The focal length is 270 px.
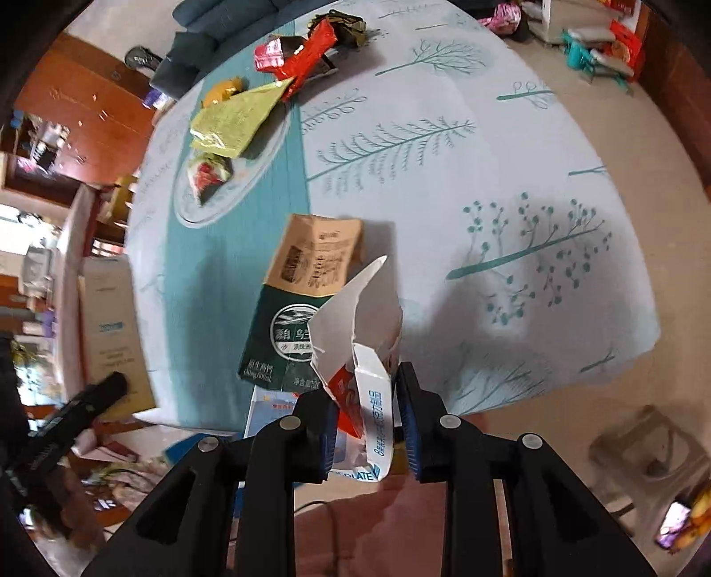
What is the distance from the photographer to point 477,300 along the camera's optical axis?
19.1cm

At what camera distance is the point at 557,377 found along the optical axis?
0.165 m

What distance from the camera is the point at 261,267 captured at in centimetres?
25.6

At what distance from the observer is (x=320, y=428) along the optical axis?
7.8 cm

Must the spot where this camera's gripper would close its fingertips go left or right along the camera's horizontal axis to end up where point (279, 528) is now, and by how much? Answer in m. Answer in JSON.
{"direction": "left", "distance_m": 0.020}

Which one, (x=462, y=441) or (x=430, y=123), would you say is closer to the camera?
(x=462, y=441)

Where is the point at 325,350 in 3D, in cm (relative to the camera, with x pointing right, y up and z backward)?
(-1.5, -1.7, -10.1)

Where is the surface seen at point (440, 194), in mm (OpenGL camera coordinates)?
(60, 91, -207)

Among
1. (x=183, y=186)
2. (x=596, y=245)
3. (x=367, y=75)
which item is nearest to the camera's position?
(x=596, y=245)

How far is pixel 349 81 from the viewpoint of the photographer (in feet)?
0.816

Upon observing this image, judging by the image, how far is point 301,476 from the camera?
66 millimetres

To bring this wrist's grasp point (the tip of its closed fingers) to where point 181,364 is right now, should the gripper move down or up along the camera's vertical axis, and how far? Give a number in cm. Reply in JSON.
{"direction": "down", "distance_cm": 4.0}

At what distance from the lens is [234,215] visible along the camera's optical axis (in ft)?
0.906

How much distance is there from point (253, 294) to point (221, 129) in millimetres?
246

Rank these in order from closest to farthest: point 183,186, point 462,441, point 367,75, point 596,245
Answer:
point 462,441, point 596,245, point 367,75, point 183,186

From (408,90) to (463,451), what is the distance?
315 mm

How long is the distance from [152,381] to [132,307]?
0.461 feet

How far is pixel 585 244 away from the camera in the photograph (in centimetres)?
16.3

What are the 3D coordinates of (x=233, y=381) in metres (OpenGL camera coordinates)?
(-0.142, -0.081, -0.258)

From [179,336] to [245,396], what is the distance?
0.443ft

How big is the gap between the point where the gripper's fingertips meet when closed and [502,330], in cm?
11.4

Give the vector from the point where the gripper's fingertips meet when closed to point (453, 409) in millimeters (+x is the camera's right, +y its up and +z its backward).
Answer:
(65, -43, -61)

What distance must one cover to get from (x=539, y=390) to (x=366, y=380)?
156mm

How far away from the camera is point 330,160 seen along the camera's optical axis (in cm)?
24.3

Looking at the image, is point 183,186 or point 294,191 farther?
point 183,186

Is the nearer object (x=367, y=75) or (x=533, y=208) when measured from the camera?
(x=533, y=208)

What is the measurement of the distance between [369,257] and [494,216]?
0.108 metres
